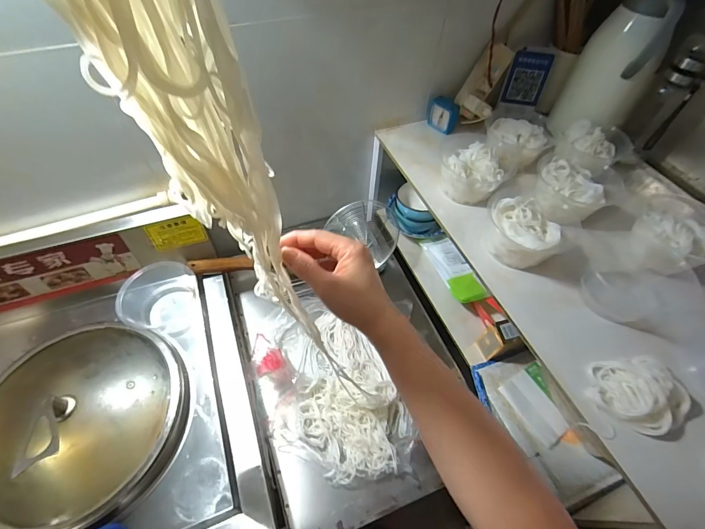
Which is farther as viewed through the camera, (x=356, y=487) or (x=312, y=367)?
(x=312, y=367)

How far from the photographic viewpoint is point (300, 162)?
37.95 inches

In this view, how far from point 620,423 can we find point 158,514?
25.87 inches

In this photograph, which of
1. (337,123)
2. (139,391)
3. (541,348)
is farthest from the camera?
(337,123)

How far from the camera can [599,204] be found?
23.40 inches

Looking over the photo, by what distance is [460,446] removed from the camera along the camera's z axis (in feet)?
0.942

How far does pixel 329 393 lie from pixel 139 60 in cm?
61.8

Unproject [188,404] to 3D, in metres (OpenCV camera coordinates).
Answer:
(-0.284, 0.243, 0.612)

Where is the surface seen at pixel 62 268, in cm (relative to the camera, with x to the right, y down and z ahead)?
(-53.4, 0.6, 64.9)

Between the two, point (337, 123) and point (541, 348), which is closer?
point (541, 348)

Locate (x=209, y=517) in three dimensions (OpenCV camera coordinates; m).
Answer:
(-0.212, 0.378, 0.525)

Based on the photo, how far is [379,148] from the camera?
81.7 cm

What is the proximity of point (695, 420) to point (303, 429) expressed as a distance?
574 millimetres

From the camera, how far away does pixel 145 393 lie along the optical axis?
584 mm

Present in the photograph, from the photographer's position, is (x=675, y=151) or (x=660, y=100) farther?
(x=675, y=151)

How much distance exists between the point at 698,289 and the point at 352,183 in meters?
0.700

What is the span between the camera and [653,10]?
0.575 meters

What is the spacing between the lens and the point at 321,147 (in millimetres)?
933

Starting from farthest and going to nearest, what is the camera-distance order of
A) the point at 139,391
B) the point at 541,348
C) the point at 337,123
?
the point at 337,123 → the point at 139,391 → the point at 541,348

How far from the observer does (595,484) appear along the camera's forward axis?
587 mm

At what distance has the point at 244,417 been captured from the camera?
1.947 ft

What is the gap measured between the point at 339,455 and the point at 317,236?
464 millimetres

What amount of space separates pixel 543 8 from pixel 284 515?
1.057 meters
